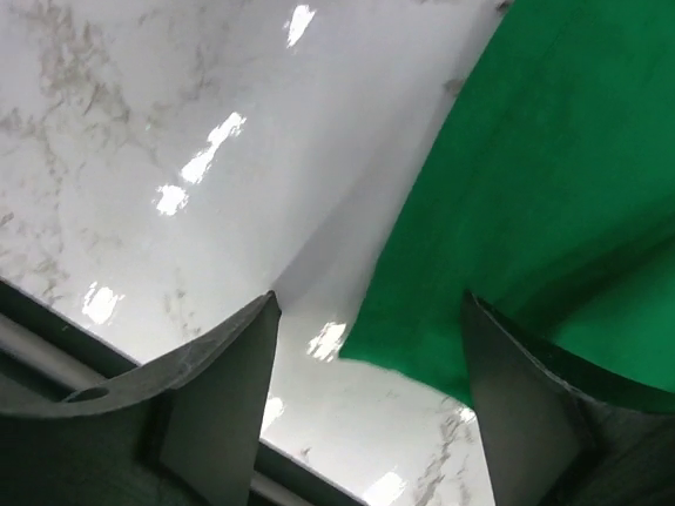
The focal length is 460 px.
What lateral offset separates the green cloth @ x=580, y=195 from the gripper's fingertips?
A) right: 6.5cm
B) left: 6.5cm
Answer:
A) right: 6.5cm
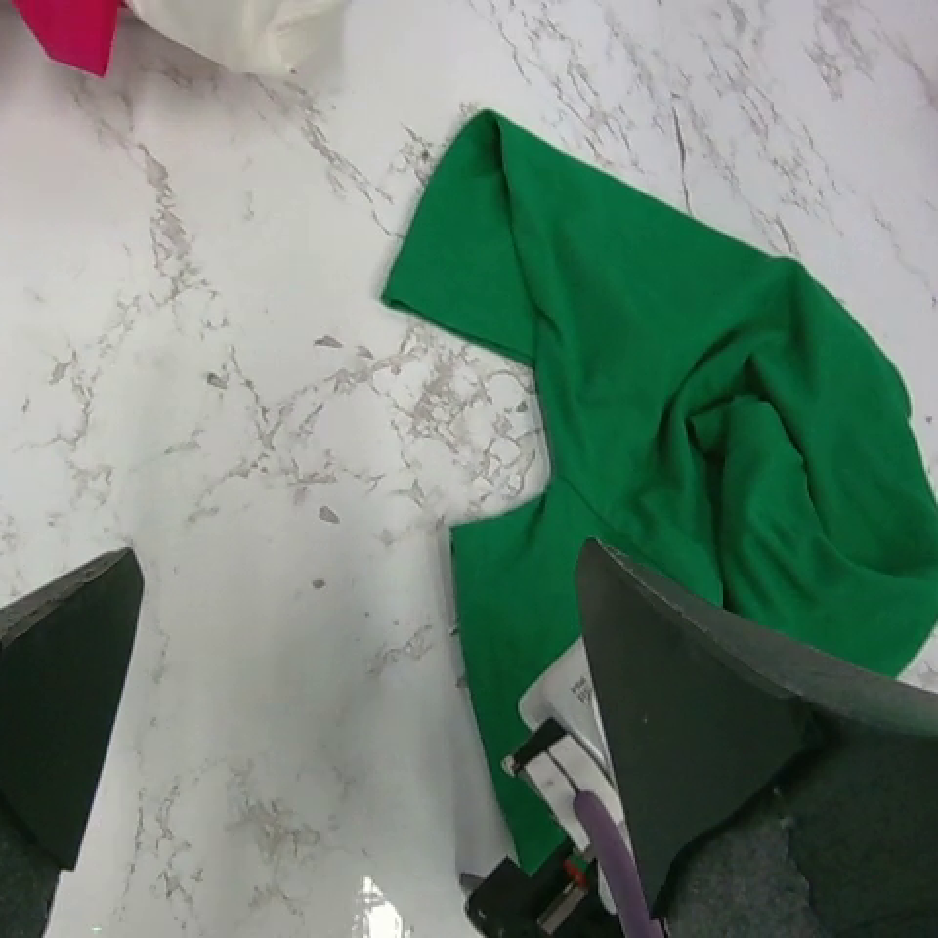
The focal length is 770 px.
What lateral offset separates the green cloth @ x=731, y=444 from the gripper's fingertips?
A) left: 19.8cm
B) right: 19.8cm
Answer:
B) right: 19.8cm
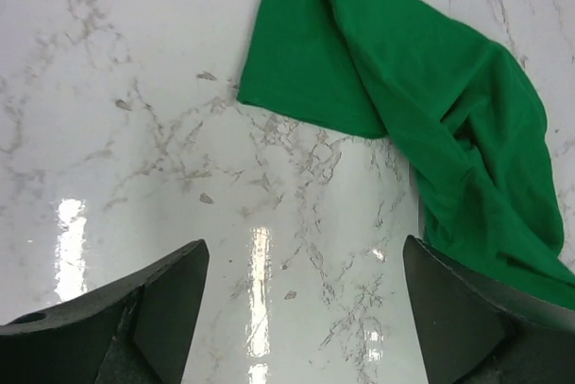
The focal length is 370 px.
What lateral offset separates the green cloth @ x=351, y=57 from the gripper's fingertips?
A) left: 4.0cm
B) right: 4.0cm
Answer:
B) right: 4.0cm
